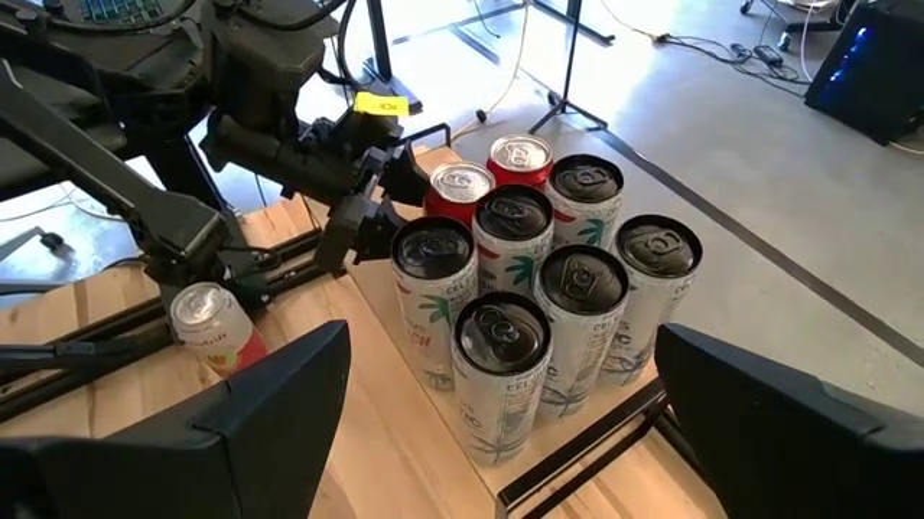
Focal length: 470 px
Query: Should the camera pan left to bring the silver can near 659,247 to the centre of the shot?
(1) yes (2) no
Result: (2) no
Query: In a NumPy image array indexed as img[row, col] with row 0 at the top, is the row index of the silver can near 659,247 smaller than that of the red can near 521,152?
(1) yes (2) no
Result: (2) no
